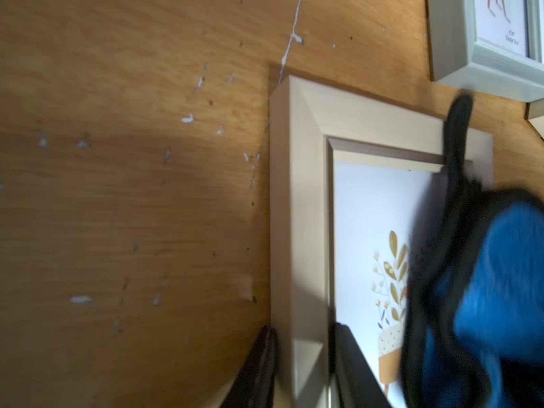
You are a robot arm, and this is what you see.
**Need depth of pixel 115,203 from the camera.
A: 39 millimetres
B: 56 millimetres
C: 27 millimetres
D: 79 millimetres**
D

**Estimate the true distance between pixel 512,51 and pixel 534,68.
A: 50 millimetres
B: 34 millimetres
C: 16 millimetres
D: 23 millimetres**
B

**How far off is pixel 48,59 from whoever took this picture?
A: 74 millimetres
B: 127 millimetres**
A

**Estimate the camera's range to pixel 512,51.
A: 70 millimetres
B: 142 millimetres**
B

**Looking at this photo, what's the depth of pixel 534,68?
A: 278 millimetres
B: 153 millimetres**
B

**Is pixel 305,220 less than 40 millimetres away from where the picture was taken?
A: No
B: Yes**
A

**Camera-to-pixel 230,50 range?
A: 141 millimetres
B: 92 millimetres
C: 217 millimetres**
B

